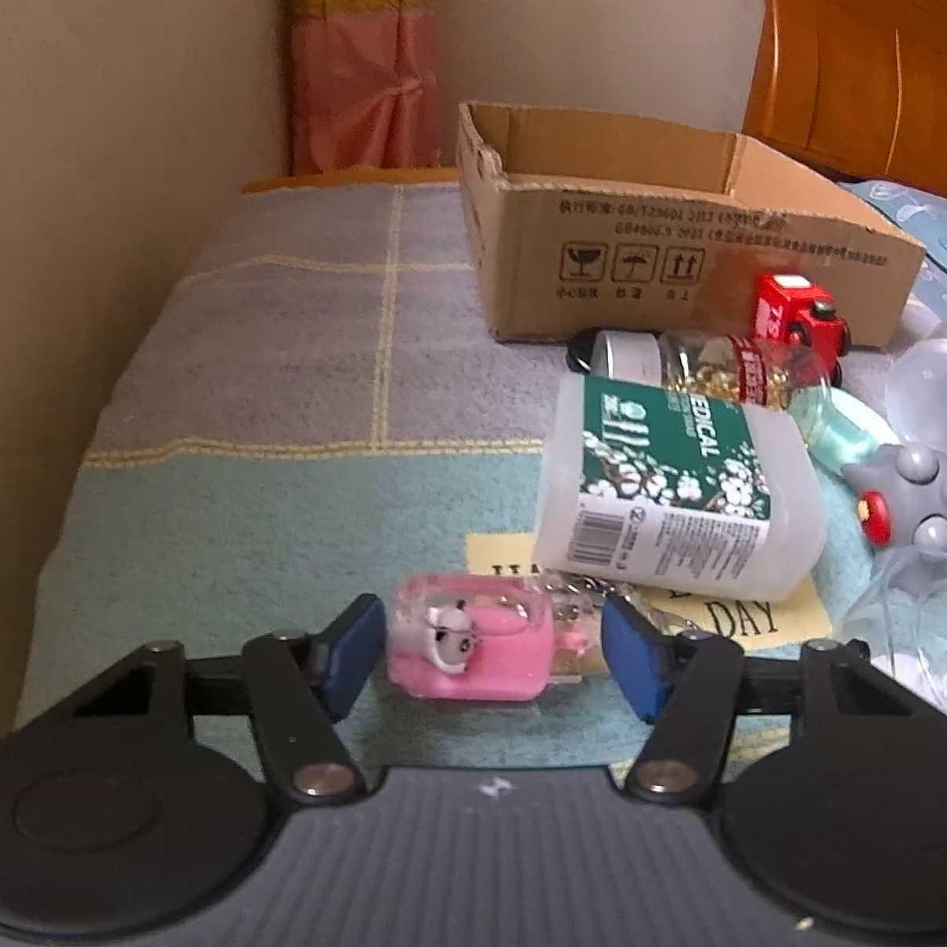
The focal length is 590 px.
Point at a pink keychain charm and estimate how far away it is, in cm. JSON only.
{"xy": [464, 636], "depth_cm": 13.0}
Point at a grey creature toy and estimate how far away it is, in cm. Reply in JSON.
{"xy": [912, 491], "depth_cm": 17.0}
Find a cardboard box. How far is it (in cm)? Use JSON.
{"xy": [599, 220], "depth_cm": 22.6}
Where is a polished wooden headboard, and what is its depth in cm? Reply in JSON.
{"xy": [877, 78], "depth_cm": 86.7}
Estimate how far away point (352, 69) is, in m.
0.71
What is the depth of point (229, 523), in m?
0.18
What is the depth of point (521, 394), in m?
0.24
